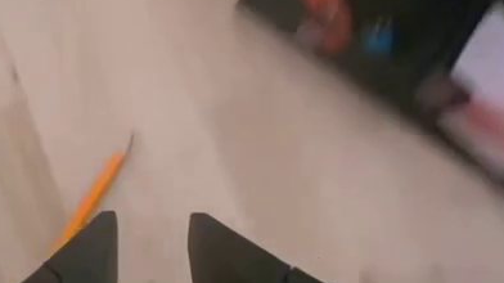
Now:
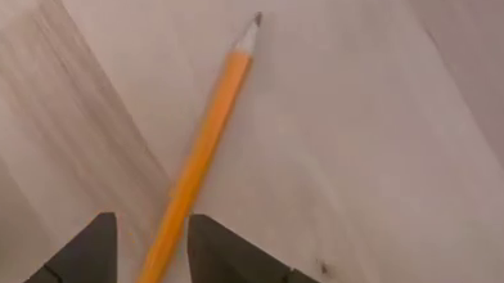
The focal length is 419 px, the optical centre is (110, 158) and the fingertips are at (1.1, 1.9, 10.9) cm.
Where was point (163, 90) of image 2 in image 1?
[75, 164]
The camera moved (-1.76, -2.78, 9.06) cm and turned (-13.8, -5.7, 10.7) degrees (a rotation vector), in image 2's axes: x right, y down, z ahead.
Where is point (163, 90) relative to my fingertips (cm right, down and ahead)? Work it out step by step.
Match in image 1: (75, 164)
Lens distortion: small
Corrected for the turn = (75, 164) rotated by (13.8, 5.7, -10.7) degrees = (109, 65)
Disparity in x = 109 − 163 = -54 px
Pixels from centre = 109 − 110 = -1 px
Depth = (focal length × move right − pixels from centre × move ahead) ÷ disparity = (419 × (-1.76) − (-1) × 9.06) ÷ (-54) = (-737.44 − (-9.06)) ÷ (-54) = -728.38 ÷ (-54) = 13.5 cm
Right of the camera = (x − centre x) × depth ÷ focal length = (163 − 110) × 13.5 ÷ 419 = 1.7 cm
Down from the camera = (y − centre y) × depth ÷ focal length = (90 − 158) × 13.5 ÷ 419 = -2.2 cm
Offset = (right, down, depth) − fingertips = (1.7, -2.2, 13.5) − (1.1, 1.9, 10.9) = (0.6, -4.1, 2.6) cm
Would the fingertips close on that exact spot? no
